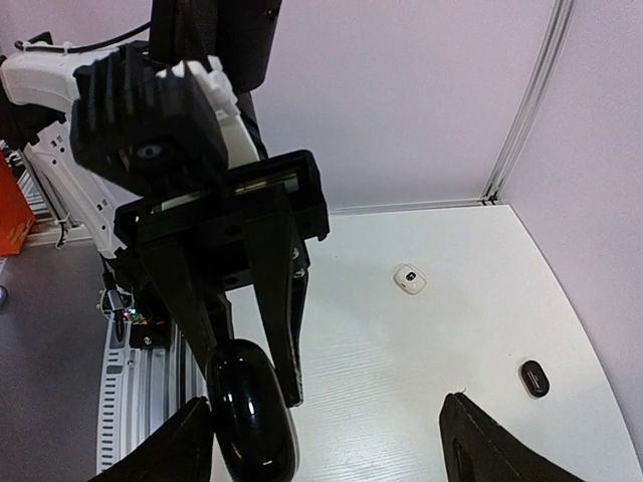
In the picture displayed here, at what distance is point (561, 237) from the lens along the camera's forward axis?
0.59 m

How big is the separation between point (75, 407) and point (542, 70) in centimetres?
103.7

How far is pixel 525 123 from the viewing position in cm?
63.7

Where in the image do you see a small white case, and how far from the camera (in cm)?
(409,279), 58.1 cm

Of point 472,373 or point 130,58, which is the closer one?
point 130,58

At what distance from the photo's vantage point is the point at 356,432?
0.42 m

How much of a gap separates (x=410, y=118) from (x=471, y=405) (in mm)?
626

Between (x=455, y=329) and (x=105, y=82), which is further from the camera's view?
(x=455, y=329)

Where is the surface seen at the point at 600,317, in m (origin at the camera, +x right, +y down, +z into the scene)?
(0.527, 0.147, 0.492)

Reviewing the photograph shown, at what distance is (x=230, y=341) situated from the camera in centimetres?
10.8

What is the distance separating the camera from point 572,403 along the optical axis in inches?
16.99

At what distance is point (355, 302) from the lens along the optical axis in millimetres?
559

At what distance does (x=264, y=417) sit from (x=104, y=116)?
9.2cm

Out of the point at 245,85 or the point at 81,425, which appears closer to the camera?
the point at 245,85

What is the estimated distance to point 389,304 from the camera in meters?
0.56

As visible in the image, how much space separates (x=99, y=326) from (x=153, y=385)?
6.03 inches

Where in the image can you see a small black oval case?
(533, 378)

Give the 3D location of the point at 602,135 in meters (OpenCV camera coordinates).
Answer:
(0.501, -0.189, 0.452)

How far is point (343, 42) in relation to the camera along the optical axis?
0.49m
